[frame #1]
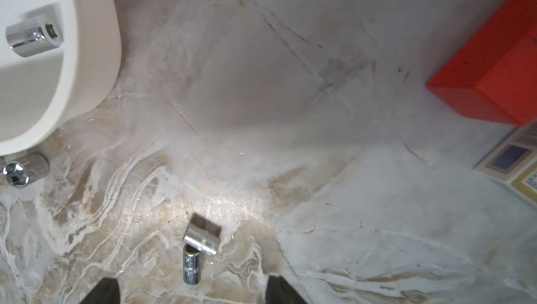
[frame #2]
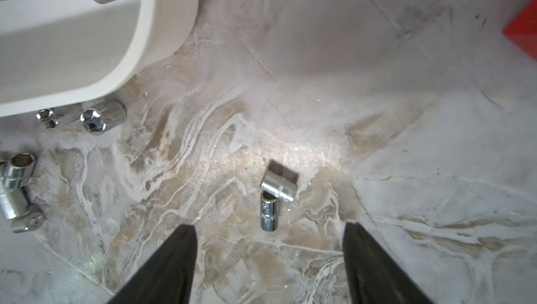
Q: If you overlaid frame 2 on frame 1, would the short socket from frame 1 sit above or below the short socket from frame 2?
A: below
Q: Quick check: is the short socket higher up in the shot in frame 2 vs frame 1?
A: yes
